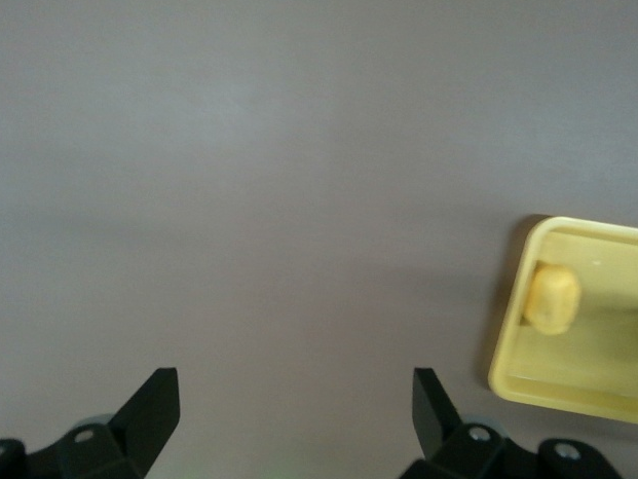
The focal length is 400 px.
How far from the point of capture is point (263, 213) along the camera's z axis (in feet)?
1.821

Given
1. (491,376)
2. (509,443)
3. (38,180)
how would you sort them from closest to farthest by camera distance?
(509,443), (491,376), (38,180)

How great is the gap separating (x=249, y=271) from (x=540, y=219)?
40.2 cm

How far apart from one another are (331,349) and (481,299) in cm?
22.4

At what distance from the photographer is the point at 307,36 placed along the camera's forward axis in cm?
50.5

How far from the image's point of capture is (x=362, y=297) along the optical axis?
1.845ft

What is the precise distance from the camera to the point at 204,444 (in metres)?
0.640

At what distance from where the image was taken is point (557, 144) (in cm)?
49.6

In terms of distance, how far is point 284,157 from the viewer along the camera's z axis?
1.763 feet

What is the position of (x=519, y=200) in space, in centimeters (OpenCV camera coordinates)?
(26.1, -5.0, 51.5)

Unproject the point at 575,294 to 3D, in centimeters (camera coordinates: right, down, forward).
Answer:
(32.6, 7.0, 49.8)

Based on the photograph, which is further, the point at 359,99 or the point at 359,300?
the point at 359,300

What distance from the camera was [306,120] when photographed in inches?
20.66

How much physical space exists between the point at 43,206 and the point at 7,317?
0.201 m

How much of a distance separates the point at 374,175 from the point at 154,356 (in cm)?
43.4

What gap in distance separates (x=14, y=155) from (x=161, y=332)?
33.5cm

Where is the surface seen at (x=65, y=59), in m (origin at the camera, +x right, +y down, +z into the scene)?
(-0.347, -0.247, 0.545)

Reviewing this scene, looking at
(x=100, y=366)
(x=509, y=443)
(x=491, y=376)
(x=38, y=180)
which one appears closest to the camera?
(x=509, y=443)

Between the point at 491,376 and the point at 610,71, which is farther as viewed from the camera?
the point at 491,376

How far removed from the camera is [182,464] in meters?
0.652

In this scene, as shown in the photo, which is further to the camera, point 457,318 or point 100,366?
point 100,366

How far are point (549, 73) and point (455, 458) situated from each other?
1.727 feet

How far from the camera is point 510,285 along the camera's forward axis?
1.763ft
